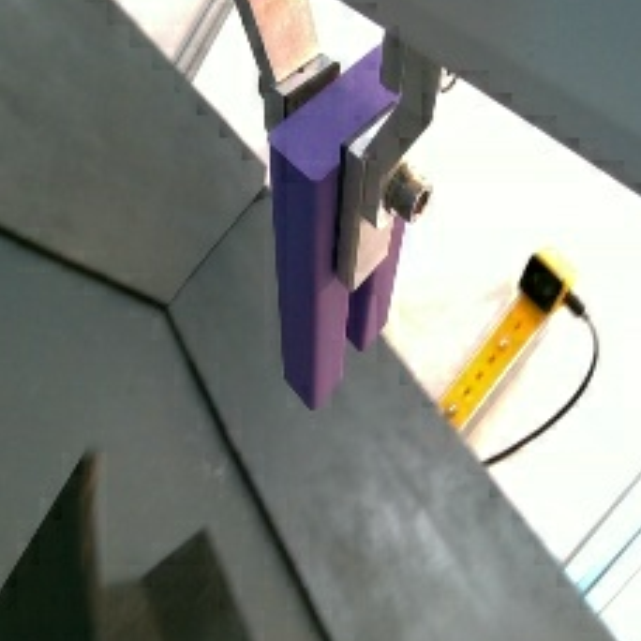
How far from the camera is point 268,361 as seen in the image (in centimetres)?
46.4

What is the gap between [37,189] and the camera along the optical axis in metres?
0.364

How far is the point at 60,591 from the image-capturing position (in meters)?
0.153

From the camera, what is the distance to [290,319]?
162mm

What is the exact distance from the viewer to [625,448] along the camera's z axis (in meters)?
0.465

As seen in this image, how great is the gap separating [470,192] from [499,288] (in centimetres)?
10.2

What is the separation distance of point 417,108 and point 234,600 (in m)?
0.213

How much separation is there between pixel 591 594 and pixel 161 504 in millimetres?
398

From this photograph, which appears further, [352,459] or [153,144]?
[153,144]

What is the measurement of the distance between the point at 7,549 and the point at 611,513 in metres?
0.499

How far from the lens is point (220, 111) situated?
0.882m

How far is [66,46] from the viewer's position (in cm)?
38.2

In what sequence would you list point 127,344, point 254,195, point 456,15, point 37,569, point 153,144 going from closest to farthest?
1. point 456,15
2. point 37,569
3. point 127,344
4. point 153,144
5. point 254,195

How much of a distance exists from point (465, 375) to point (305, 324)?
0.402 m

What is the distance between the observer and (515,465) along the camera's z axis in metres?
0.509

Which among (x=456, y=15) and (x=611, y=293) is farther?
(x=611, y=293)

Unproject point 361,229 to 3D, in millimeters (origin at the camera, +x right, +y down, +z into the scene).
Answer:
(11, -20, 126)

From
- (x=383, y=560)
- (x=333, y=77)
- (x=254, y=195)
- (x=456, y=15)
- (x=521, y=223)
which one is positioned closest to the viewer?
(x=456, y=15)

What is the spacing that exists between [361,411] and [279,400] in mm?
82

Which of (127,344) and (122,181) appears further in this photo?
(122,181)

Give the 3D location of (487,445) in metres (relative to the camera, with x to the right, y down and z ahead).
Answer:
(0.198, 0.112, 0.530)

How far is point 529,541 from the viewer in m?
0.398

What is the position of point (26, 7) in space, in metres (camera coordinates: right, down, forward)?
(-0.246, -0.197, 0.354)
